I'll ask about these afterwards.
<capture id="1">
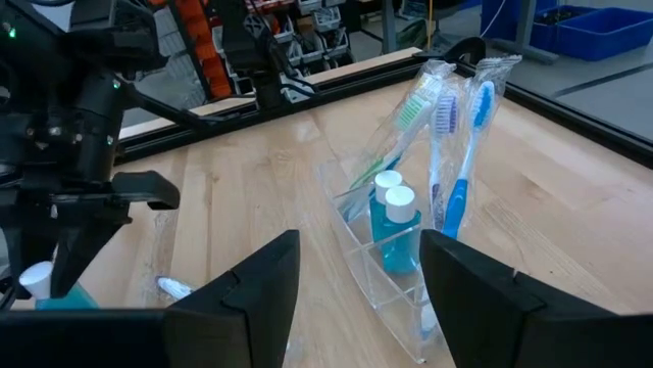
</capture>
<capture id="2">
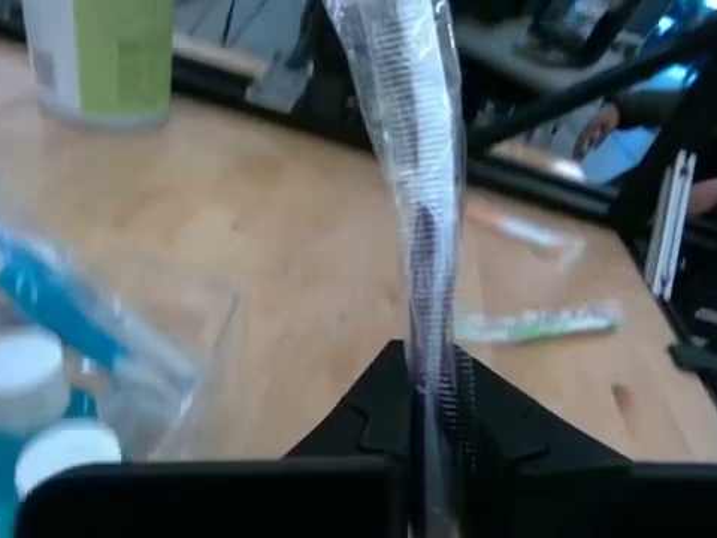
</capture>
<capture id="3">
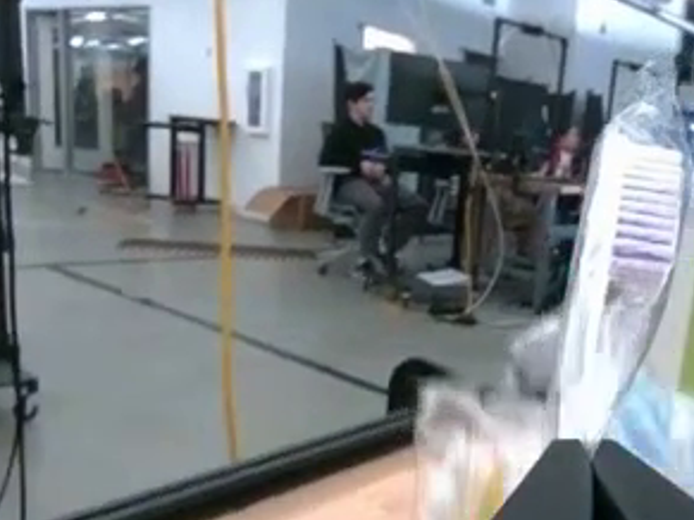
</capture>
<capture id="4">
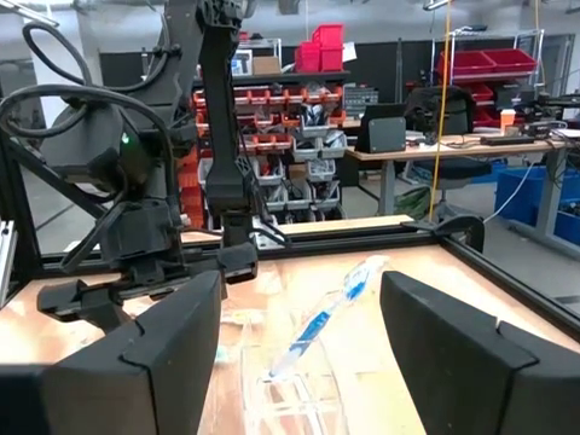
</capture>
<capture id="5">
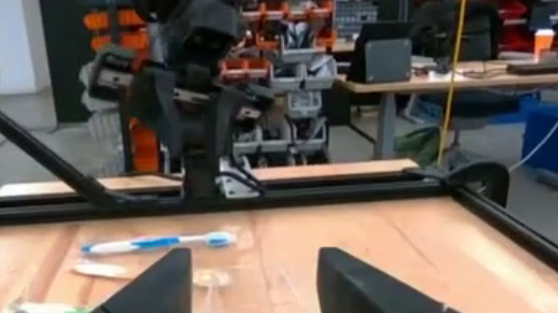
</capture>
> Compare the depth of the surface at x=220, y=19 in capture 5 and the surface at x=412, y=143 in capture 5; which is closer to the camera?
The surface at x=220, y=19 in capture 5.
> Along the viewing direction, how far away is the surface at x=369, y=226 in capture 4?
Around 0.799 metres.
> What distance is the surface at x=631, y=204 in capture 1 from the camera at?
Around 0.326 metres.
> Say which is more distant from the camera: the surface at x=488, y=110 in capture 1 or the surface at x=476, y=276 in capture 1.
The surface at x=488, y=110 in capture 1.
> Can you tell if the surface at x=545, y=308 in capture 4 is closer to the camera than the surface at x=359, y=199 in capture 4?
Yes.
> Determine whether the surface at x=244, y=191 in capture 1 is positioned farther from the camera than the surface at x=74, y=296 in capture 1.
Yes.
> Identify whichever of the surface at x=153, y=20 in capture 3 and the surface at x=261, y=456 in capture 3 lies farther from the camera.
The surface at x=153, y=20 in capture 3.
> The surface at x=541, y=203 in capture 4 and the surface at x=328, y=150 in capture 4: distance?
Around 1.644 metres.
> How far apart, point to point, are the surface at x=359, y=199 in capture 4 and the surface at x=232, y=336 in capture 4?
Around 3.134 metres.
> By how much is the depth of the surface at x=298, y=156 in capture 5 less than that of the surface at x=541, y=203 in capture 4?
0.405 metres.
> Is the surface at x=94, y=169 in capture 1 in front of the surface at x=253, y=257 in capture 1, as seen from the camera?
No.
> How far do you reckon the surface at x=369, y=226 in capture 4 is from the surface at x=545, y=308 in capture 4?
Around 0.353 metres.
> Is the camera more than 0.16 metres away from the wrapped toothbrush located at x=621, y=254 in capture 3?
No.
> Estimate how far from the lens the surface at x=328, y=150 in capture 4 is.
Around 2.208 metres.
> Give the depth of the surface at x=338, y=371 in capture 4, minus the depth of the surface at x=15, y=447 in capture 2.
0.273 metres.
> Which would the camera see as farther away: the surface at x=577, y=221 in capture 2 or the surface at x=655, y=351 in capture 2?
The surface at x=577, y=221 in capture 2.
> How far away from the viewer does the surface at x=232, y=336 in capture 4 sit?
Around 0.471 metres.
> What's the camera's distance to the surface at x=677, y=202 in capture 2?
Around 0.477 metres.
